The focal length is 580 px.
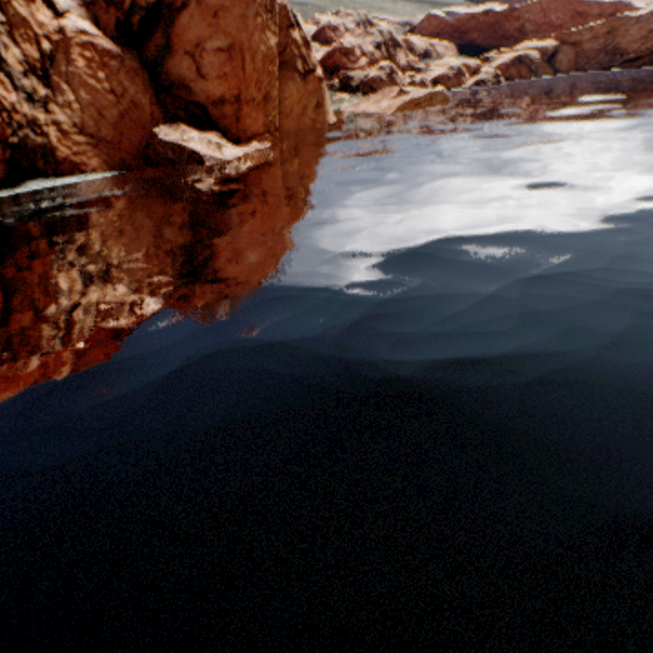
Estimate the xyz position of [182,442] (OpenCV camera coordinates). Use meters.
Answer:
(-2.74, 2.19, 10.64)

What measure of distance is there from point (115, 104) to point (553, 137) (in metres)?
31.3

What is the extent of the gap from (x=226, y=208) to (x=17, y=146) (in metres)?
20.2

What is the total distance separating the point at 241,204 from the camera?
95.6 ft

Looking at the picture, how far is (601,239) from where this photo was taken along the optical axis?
20559 mm

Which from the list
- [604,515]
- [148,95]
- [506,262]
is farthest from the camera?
[148,95]

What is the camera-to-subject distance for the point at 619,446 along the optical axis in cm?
1033

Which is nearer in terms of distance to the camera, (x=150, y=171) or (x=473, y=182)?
(x=473, y=182)

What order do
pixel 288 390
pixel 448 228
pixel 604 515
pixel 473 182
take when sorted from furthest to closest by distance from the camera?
pixel 473 182
pixel 448 228
pixel 288 390
pixel 604 515

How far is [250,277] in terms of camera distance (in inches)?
745

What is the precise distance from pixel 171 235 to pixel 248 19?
33.4 m

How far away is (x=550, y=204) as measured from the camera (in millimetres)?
25095

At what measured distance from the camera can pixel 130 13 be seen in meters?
45.8

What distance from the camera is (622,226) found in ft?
71.3

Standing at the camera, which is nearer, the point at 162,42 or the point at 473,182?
the point at 473,182

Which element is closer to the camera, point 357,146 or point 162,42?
point 357,146

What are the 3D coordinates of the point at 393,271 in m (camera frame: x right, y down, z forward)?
(1.97, -1.70, 18.74)

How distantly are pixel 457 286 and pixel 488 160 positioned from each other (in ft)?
66.2

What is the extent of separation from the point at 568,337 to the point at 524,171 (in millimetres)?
19455

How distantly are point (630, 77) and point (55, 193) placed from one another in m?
75.3

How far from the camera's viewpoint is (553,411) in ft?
37.0

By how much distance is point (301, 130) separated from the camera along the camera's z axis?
190 feet

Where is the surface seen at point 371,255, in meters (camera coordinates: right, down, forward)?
(1.41, -2.41, 20.34)
